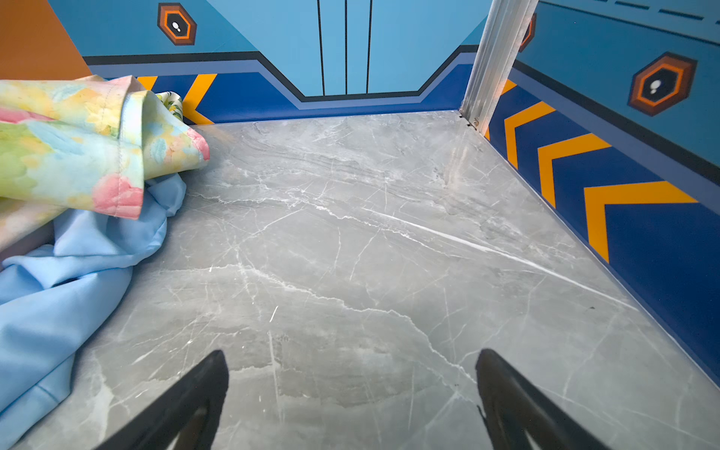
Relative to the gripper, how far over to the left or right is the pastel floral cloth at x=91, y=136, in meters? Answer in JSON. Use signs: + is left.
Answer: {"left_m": 0.157}
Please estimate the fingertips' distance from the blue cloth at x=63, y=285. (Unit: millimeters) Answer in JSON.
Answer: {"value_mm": 187}
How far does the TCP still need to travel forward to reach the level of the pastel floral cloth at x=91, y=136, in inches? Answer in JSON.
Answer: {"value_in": 3.9}
